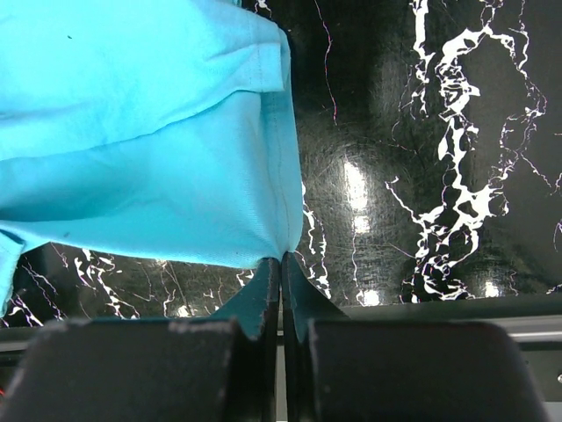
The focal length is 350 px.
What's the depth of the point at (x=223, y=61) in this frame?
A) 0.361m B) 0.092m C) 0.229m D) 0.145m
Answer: C)
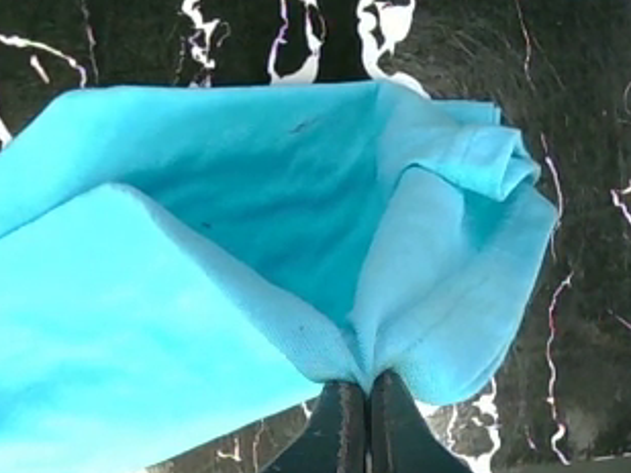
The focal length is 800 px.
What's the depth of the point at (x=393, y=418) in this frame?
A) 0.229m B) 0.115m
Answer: B)
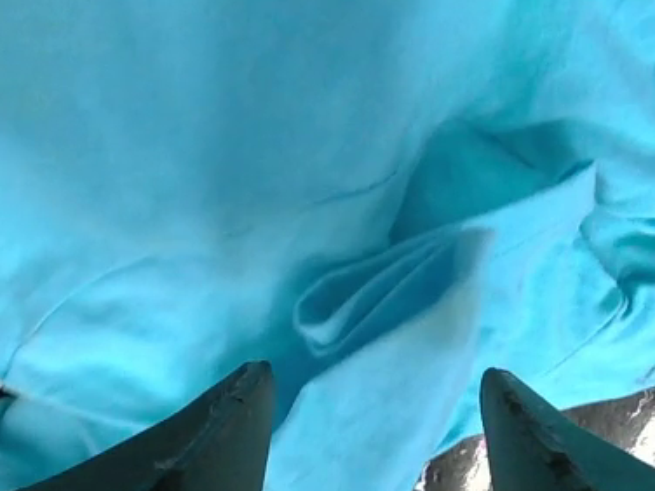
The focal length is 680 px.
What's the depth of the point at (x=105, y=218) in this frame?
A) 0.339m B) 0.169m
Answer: B)
